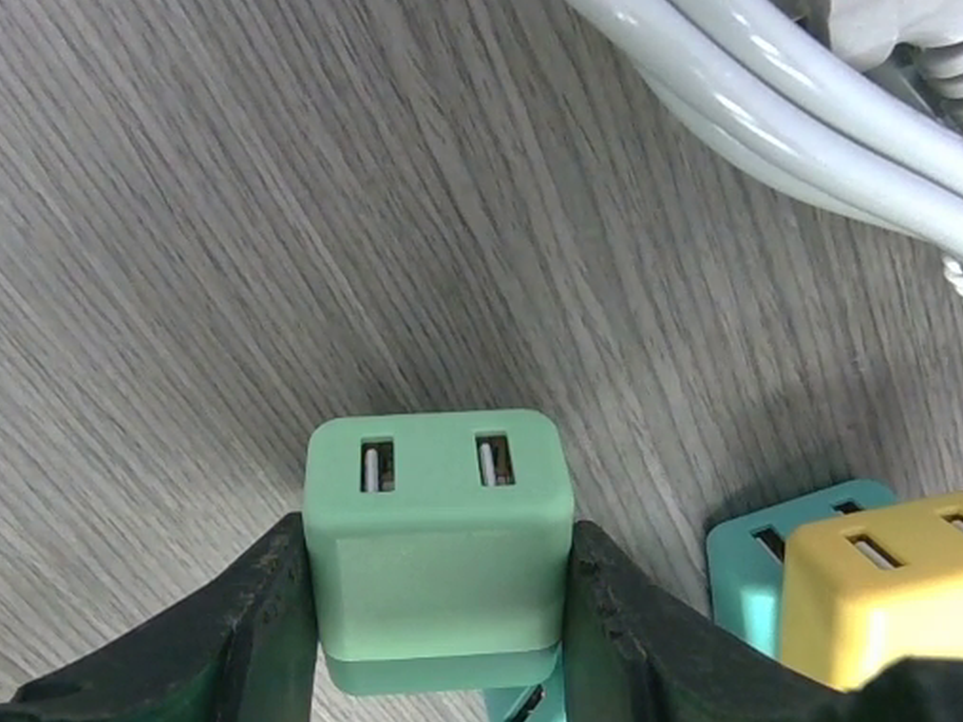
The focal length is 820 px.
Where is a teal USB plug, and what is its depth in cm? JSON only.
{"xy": [439, 504], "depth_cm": 11.8}
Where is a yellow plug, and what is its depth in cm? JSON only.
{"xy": [925, 576], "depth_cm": 12.7}
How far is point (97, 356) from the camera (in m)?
0.14
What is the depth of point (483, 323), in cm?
14.7
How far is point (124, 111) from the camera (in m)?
0.12
